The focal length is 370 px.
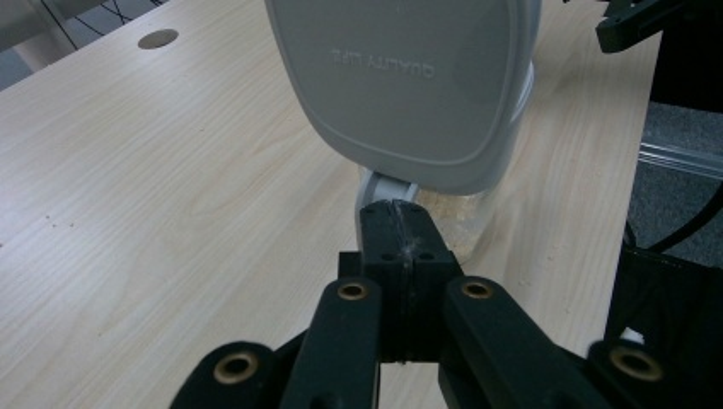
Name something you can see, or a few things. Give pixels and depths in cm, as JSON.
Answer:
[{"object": "raised lid", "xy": [418, 84], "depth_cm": 12.0}]

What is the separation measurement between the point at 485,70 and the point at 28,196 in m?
0.355

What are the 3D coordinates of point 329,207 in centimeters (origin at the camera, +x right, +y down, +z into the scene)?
(-2.2, 0.2, 25.8)

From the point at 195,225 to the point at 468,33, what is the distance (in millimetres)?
222

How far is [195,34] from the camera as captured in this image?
17.78 inches

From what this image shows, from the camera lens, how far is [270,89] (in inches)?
14.12

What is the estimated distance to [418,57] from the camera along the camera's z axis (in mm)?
114

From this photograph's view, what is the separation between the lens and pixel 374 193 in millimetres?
151

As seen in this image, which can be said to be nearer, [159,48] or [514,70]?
[514,70]

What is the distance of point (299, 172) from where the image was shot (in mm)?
282

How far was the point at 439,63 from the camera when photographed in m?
0.112

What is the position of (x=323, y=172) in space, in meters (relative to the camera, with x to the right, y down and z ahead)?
(-0.029, -0.024, 0.280)

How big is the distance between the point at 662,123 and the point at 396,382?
1.478 metres

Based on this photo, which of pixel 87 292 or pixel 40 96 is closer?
pixel 87 292

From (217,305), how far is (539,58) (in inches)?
13.88

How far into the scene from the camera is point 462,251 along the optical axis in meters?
0.210

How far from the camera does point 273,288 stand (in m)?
0.222

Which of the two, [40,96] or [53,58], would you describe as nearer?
[40,96]
